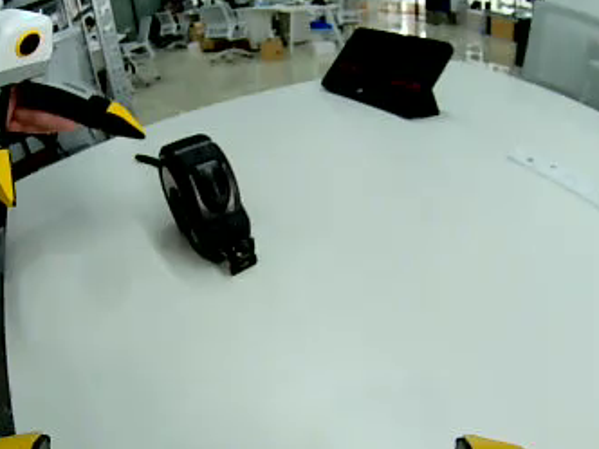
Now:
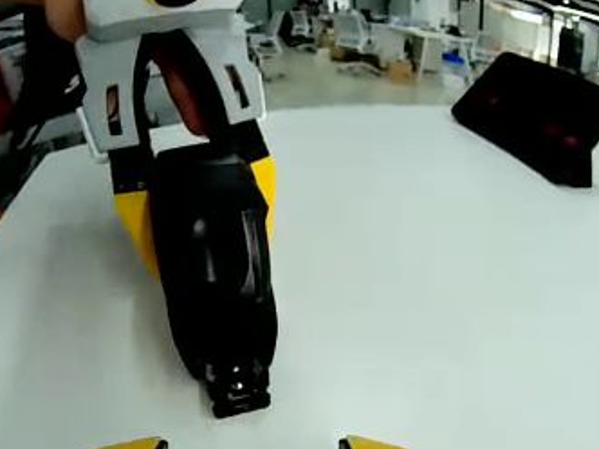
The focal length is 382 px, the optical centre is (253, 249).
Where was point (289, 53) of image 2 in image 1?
[161, 54]
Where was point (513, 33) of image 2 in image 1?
out of view
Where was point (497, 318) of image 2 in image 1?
[370, 201]
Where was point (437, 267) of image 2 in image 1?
[328, 184]
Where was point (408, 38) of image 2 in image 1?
[274, 16]
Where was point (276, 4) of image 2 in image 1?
[141, 9]
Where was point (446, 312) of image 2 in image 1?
[339, 204]
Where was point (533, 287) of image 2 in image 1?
[392, 182]
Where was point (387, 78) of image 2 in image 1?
[259, 58]
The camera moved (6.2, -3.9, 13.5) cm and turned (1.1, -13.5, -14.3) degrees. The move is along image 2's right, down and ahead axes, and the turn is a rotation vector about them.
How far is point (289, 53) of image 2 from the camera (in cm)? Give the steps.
Same point in image 1: (161, 54)
Lens distortion: too large to triangulate
Depth by eye ≈ 468.5 cm
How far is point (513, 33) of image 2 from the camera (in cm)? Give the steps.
Same point in image 1: out of view, so can't triangulate
Depth by eye ≈ 379.2 cm
